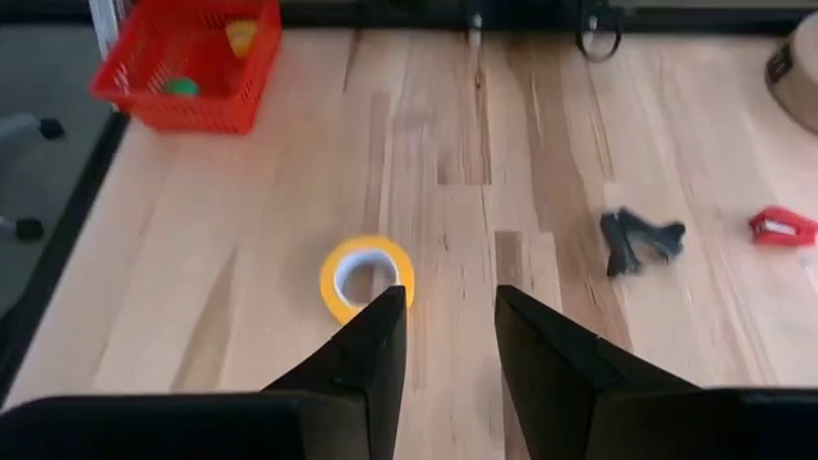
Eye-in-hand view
### How far is the yellow tape roll from where the fingertips are?
1: 0.19m 2: 0.84m 3: 1.76m 4: 0.40m
1

### How much approach distance remains between the fingertips and the small red stapler?
1: 0.13m 2: 0.18m
2

### How far does the arm still need to advance before the fingertips are even with the black staple remover?
1: 0.37m 2: 0.17m 3: 0.80m
2

### What's the lateral misalignment of the black staple remover relative to the jaws?
1: left by 0.13m 2: right by 0.13m
2

